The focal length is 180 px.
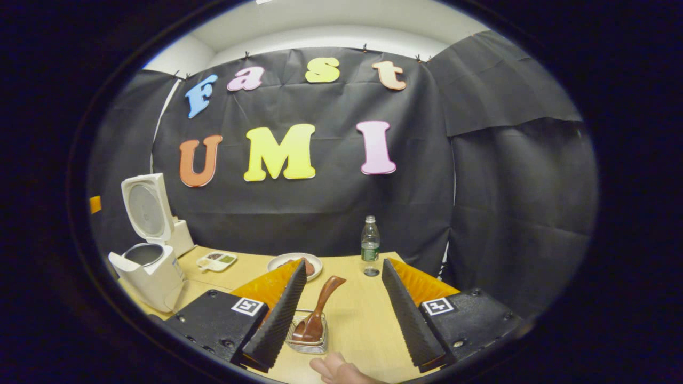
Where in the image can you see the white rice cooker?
[152,272]

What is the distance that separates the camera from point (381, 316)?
29.9cm

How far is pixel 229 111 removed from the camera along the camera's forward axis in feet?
2.145

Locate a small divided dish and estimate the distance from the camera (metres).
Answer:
(216, 260), 0.500 metres

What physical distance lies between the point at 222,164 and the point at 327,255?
0.713m

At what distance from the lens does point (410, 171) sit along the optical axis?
783 mm

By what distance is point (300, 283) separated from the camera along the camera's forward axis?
0.391ft

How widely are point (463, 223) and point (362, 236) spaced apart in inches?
22.41

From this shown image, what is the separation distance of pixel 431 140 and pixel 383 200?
0.440 m

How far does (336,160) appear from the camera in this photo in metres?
0.750

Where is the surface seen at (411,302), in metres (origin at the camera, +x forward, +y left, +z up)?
(0.074, -0.040, -0.069)

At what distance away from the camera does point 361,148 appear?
0.751m

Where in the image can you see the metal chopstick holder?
(309, 344)

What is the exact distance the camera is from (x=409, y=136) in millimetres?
769

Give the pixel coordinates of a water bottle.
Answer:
(368, 243)

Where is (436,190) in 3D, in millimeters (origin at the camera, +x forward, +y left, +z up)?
(782, -477, 24)

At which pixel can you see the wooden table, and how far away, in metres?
(357, 309), 0.332 metres

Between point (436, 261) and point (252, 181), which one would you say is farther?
point (436, 261)

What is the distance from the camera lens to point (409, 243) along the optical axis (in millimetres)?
802

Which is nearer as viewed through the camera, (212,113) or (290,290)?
(290,290)

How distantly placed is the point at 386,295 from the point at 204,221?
0.876 m

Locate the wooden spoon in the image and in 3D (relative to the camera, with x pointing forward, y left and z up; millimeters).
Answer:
[318, 312], at (226, 40, -227)
